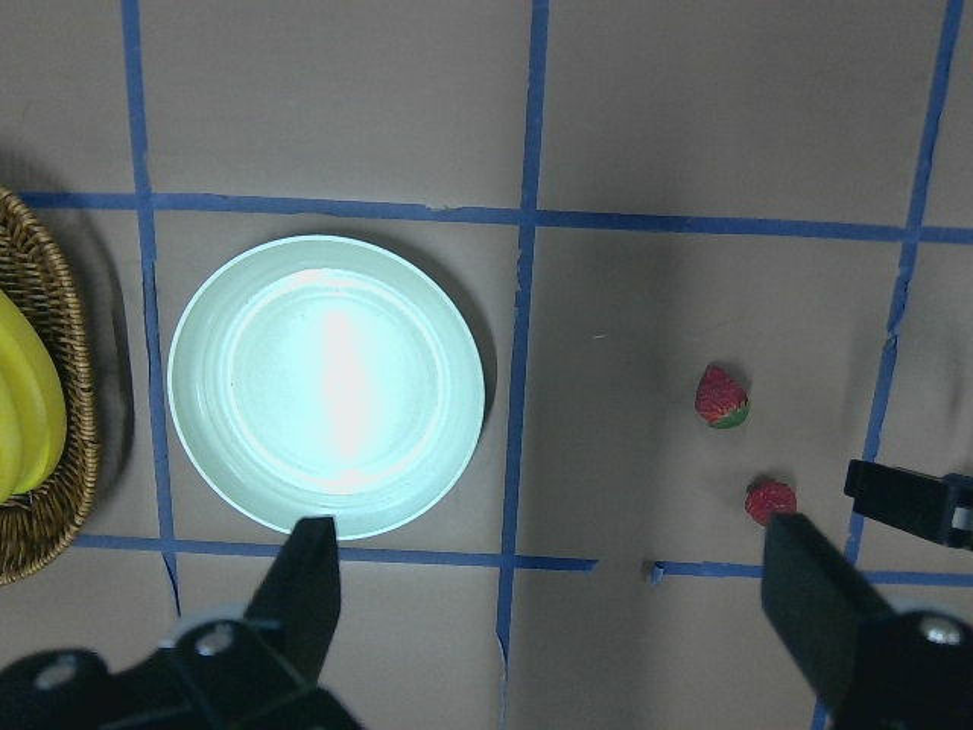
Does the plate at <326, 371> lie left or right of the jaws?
Left, judging by the image.
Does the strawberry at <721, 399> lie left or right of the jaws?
Right, judging by the image.
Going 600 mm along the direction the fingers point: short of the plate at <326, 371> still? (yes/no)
No.
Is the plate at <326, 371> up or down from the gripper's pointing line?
Go down.
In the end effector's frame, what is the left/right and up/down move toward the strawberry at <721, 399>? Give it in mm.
Move 120 mm right and 43 mm down.
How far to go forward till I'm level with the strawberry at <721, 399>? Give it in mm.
Around 283 mm forward.
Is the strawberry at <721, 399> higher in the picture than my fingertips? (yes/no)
Yes.
